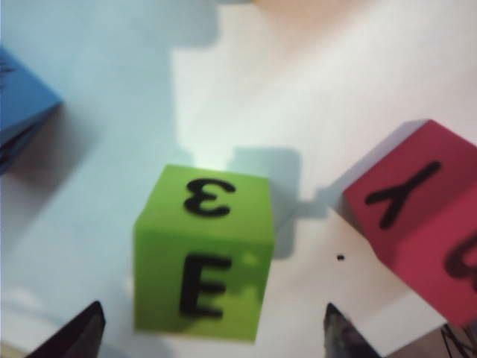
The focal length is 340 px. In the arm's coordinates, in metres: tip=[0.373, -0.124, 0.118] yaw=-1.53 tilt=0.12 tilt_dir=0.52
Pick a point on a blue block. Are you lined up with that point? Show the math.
Blue block: at (27, 101)
Spot straight below the gripper: (223, 256)
Offset right in the image ~ -0.078 m
Offset up in the image ~ 0.048 m
Image right, in the arm's axes = (cos(yaw), sin(yaw)) = (cos(-1.53), sin(-1.53)) = (0.041, -0.999)
Image up, in the arm's axes = (-sin(yaw), cos(yaw)) = (0.999, 0.041)
Move = offset right * image right + offset up * image up = -0.078 * (0.041, -0.999) + 0.048 * (0.999, 0.041) = (0.045, 0.080) m
Goal = tip + move = (0.373, -0.124) + (0.045, 0.080) = (0.418, -0.044) m
Distance to move = sqrt(0.045**2 + 0.080**2) = 0.092 m
Lined up (within 0.02 m)? 0.092 >= 0.02, so no
